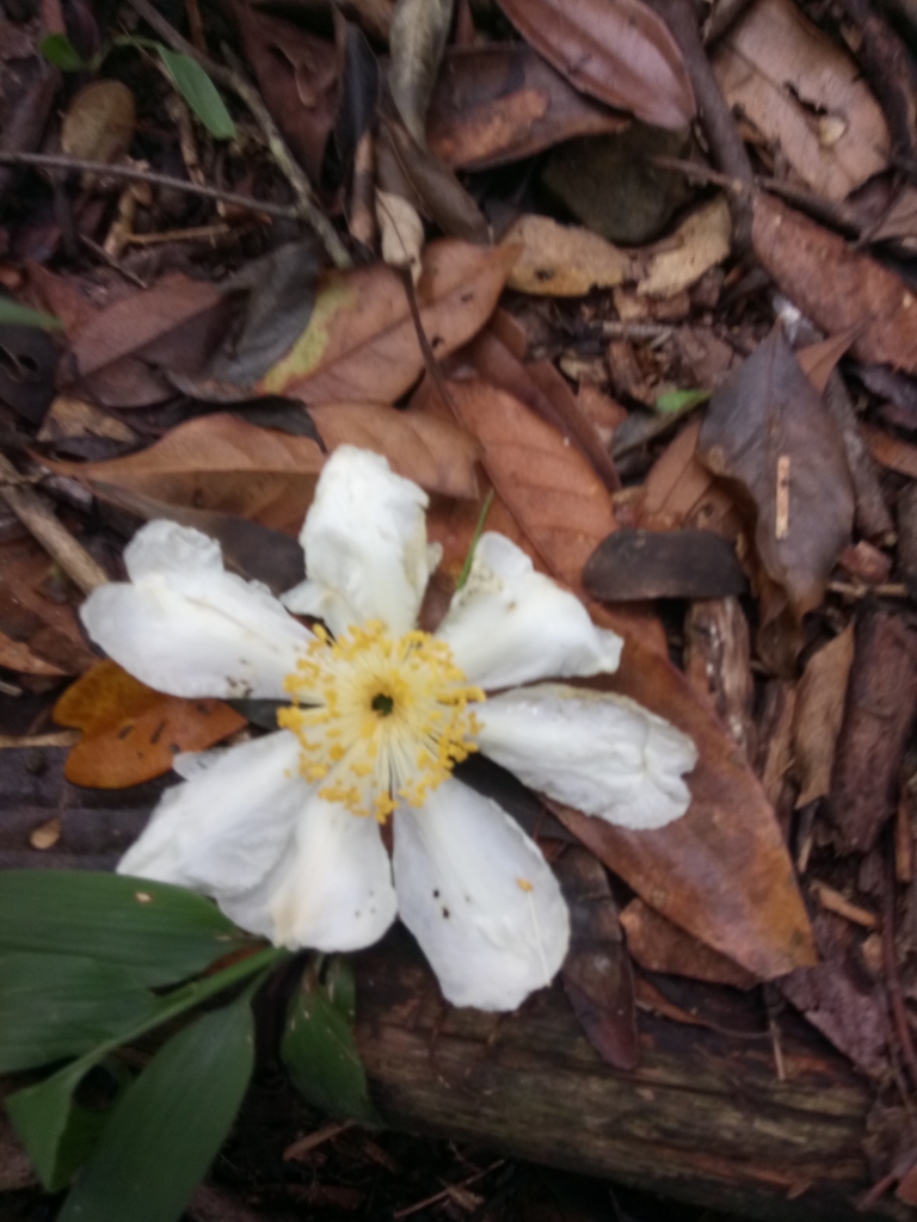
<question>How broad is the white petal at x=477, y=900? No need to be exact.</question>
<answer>0.02 m</answer>
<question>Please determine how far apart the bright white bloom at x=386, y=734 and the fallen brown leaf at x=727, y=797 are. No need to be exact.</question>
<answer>0.05 m</answer>
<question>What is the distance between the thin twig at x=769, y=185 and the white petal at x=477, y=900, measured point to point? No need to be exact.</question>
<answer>0.13 m</answer>
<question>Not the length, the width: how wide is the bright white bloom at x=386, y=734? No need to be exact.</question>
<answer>0.09 m</answer>
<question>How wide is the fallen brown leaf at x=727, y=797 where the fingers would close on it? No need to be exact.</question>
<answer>0.03 m</answer>
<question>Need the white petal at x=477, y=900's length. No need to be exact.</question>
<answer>0.03 m</answer>
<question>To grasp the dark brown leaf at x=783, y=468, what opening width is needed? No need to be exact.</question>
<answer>0.02 m</answer>
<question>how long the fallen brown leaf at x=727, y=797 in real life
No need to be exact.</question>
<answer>0.10 m</answer>
